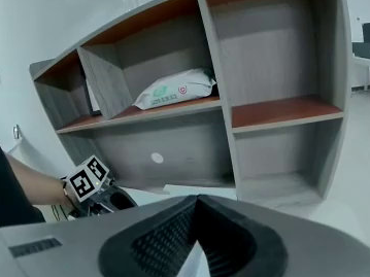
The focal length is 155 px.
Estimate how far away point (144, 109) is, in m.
0.375
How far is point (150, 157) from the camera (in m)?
0.589
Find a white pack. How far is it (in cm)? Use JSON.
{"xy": [170, 90], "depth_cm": 33.0}
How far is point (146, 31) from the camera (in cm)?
38.8
